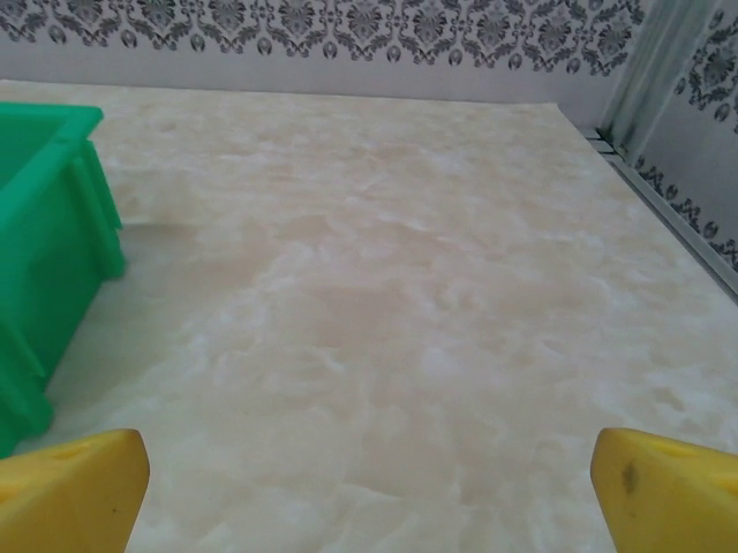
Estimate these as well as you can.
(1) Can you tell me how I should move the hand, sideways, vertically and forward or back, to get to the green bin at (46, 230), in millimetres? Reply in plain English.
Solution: To land the fingertips on the green bin at (46, 230), translate the gripper 129 mm left, 13 mm up and 102 mm forward.
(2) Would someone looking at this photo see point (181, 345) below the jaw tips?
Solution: No.
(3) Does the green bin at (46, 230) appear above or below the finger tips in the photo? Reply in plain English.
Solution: The green bin at (46, 230) appears above the finger tips in the photo.
